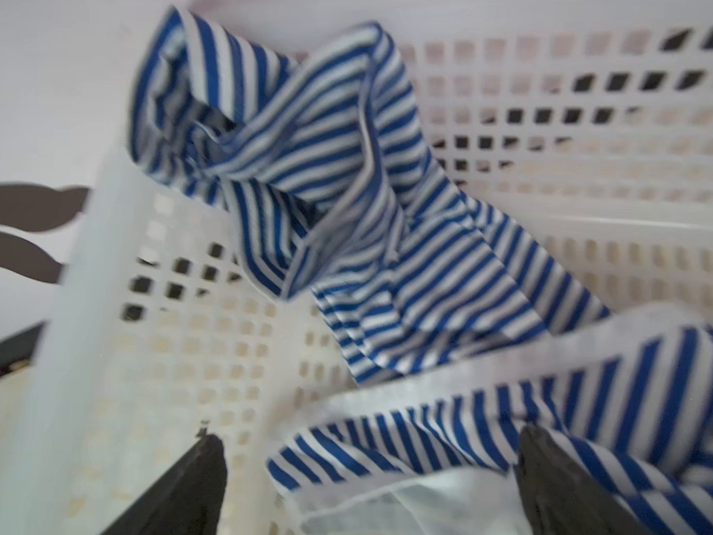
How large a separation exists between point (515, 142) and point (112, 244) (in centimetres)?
16.9

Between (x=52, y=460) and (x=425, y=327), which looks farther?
(x=425, y=327)

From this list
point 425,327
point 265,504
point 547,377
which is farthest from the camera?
point 265,504

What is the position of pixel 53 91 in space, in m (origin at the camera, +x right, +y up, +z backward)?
(-0.130, 0.071, -0.152)

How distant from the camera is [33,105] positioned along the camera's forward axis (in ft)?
0.509

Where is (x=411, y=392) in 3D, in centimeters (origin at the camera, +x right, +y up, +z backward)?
(2.6, -5.4, -16.3)

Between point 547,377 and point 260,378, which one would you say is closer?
point 547,377

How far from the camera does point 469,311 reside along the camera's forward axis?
15.9 cm

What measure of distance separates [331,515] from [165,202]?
0.153 metres

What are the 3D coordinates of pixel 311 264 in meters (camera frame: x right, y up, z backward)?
(-0.019, 0.002, -0.154)

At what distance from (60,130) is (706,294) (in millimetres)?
310

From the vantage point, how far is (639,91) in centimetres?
11.4

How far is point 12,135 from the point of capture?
0.165 meters

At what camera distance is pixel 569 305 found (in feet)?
0.519

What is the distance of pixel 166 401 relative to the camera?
0.152m

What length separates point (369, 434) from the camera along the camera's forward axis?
0.577 ft

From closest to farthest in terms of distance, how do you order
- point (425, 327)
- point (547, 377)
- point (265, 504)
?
point (547, 377), point (425, 327), point (265, 504)

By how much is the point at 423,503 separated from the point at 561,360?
8.3 centimetres

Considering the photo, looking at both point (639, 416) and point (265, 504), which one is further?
point (265, 504)

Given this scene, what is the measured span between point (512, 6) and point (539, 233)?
108 mm

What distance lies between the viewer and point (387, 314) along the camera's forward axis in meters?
0.171

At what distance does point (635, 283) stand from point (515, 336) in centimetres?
7.2

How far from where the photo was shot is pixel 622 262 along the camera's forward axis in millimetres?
165
